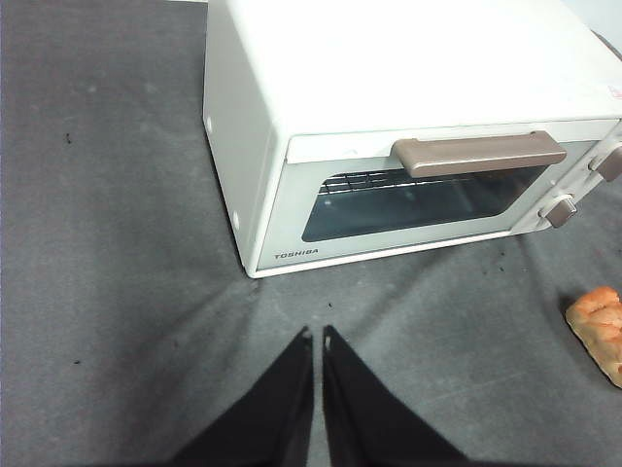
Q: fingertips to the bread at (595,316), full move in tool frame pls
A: Go 0.284 m to the right, 0.169 m down and 0.293 m forward.
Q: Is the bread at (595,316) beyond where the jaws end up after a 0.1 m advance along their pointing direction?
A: Yes
